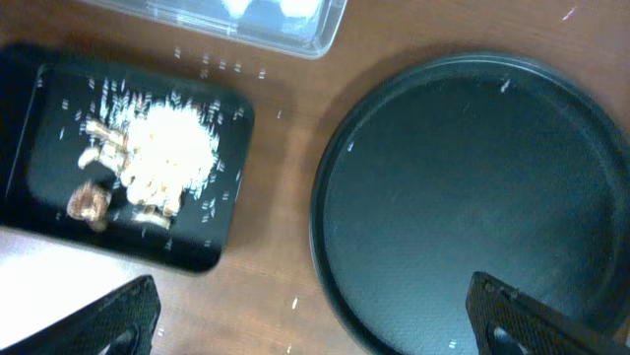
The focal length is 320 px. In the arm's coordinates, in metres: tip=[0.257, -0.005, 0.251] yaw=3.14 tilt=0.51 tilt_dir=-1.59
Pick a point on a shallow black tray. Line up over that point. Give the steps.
Shallow black tray: pixel (29, 128)
Where the gripper would land: (312, 222)
Offset right in the picture ~ -0.320 m
Offset up in the picture ~ 0.101 m
Picture right, in the arm's axes = (cos(yaw), sin(yaw)) = (cos(3.14), sin(3.14)) = (-1.000, 0.002)
Picture up, in the arm's axes = (-sin(yaw), cos(yaw)) = (-0.002, -1.000)
Move = offset right * picture right + offset up * picture up = -0.320 * (-1.000, 0.002) + 0.101 * (-0.002, -1.000) = (0.320, -0.102) m
New position = tip + move = (0.257, -0.005) + (0.320, -0.102) = (0.577, -0.107) m
Length of the move = sqrt(0.320**2 + (-0.102)**2) = 0.336 m
Already lined up (within 0.02 m)? 0.336 >= 0.02, so no
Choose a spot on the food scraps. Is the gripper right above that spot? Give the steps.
Food scraps: pixel (148, 162)
Where the gripper would land: (312, 222)
Offset right in the picture ~ -0.183 m
Offset up in the picture ~ 0.064 m
Picture right, in the arm's axes = (cos(yaw), sin(yaw)) = (cos(3.14), sin(3.14)) = (-1.000, 0.002)
Picture up, in the arm's axes = (-sin(yaw), cos(yaw)) = (-0.002, -1.000)
Move = offset right * picture right + offset up * picture up = -0.183 * (-1.000, 0.002) + 0.064 * (-0.002, -1.000) = (0.183, -0.064) m
New position = tip + move = (0.257, -0.005) + (0.183, -0.064) = (0.440, -0.069) m
Length of the move = sqrt(0.183**2 + (-0.064)**2) = 0.194 m
Lined up (within 0.02 m)? 0.194 >= 0.02, so no
